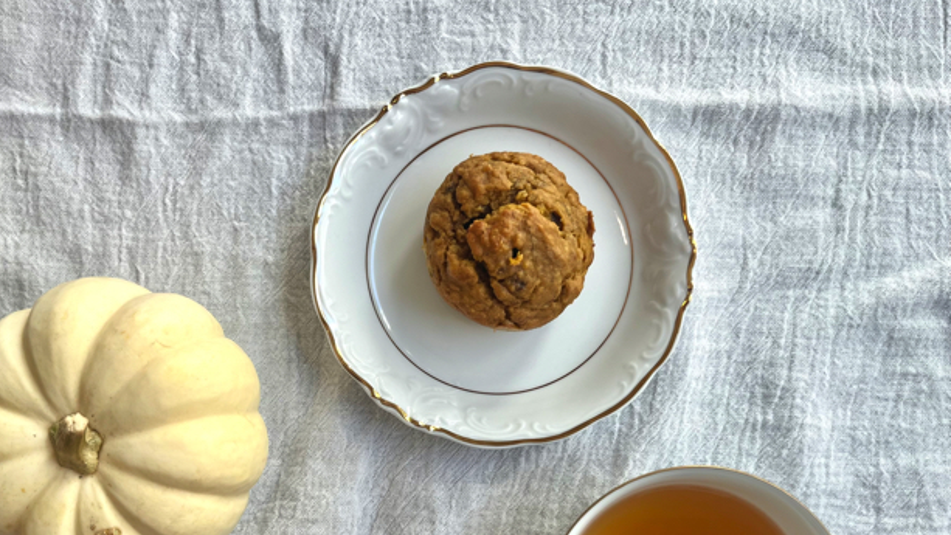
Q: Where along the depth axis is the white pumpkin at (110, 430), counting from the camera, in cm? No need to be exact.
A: Roughly 31 cm from the viewpoint.
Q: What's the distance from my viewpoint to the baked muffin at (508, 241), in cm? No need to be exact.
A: Somewhere near 31 cm.
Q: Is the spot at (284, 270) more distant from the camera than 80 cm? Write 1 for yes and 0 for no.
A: 0
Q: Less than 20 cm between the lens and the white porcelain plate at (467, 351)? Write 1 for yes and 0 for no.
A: 0
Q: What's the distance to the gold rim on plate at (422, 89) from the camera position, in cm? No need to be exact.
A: Maybe 34 cm.
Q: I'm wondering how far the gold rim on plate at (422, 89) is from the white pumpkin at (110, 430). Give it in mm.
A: ~170 mm
